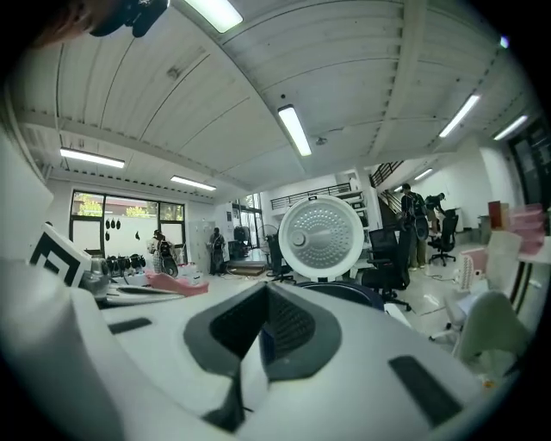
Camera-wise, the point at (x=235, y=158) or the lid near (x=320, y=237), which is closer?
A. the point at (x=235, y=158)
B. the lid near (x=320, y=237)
B. the lid near (x=320, y=237)
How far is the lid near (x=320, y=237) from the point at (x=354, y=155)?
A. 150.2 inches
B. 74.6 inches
A. 150.2 inches
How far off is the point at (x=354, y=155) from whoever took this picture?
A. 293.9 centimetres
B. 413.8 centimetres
A. 293.9 centimetres
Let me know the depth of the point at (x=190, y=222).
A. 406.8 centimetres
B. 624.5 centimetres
A. 406.8 centimetres
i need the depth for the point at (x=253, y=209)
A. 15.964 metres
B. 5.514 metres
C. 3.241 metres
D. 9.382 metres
B. 5.514 metres
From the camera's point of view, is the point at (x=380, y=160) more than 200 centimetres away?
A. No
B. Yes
B. Yes
